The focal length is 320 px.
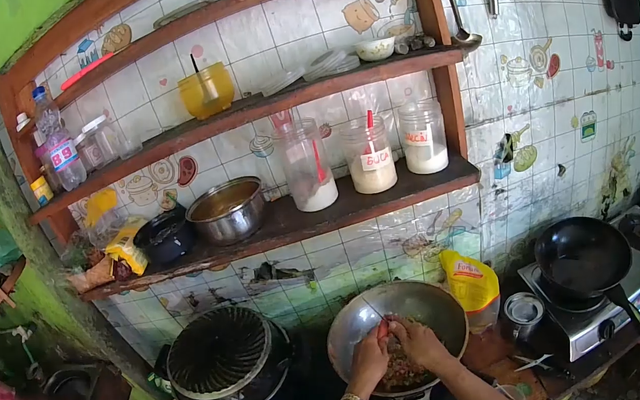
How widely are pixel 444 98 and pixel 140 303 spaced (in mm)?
1023

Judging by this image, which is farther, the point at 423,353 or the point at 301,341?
the point at 301,341

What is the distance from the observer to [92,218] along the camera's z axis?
560mm

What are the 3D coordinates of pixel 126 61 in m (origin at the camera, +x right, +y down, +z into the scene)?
(-0.397, -0.281, 0.503)

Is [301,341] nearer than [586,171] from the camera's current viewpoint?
Yes

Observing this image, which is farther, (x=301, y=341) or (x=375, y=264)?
(x=375, y=264)

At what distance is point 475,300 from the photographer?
0.774 m

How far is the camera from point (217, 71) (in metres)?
0.525

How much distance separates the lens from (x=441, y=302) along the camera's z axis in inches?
28.63

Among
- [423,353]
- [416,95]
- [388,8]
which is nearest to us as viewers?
[423,353]

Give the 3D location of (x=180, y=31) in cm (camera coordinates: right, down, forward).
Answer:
(-26.8, -31.9, 49.2)

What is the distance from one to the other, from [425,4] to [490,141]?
15.25 inches

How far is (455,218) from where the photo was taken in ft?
2.640

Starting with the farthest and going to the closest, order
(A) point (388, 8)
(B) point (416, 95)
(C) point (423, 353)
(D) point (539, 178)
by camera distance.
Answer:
(D) point (539, 178)
(B) point (416, 95)
(A) point (388, 8)
(C) point (423, 353)

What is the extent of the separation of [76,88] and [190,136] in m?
0.332

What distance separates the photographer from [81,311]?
0.625 meters

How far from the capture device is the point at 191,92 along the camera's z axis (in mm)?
520

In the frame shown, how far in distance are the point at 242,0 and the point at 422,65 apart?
335 millimetres

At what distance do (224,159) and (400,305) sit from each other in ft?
1.819

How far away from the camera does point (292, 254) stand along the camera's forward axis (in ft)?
2.630

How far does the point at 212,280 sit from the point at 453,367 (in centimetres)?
65.1

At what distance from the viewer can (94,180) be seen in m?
0.518

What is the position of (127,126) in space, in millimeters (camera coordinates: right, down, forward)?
(-439, -167, 603)
